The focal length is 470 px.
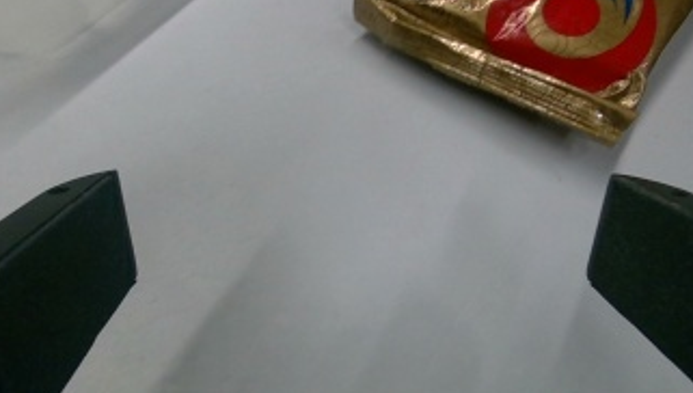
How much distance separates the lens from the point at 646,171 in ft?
0.479

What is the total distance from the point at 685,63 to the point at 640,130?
0.132ft

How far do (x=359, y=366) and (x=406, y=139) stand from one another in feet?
0.238

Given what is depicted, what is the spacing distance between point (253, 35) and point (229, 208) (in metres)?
0.076

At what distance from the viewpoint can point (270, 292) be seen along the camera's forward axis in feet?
0.406

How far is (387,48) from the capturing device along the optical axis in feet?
0.570

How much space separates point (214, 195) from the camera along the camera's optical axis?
0.140 metres

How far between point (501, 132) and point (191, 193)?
10.0cm

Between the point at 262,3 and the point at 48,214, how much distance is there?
0.472 feet

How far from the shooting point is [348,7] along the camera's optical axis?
0.186m

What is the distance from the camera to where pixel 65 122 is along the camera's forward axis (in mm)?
155

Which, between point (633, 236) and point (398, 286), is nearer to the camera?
point (633, 236)

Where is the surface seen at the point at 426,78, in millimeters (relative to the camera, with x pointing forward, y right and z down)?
(166, 28, -41)

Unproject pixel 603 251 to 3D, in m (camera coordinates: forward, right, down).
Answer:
(0.090, 0.048, 0.010)

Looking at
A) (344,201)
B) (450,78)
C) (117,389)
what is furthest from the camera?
(450,78)

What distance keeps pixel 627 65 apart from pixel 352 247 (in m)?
0.098

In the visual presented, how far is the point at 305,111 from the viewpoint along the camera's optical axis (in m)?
0.158

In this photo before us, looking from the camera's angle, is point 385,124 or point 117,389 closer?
point 117,389

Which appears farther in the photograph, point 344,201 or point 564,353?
point 344,201

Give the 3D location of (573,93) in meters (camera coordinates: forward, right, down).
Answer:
(0.140, 0.067, -0.030)

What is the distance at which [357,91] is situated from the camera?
0.533 feet

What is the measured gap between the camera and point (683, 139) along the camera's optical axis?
153 mm

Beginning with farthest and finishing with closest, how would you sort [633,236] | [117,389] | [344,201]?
[344,201]
[117,389]
[633,236]
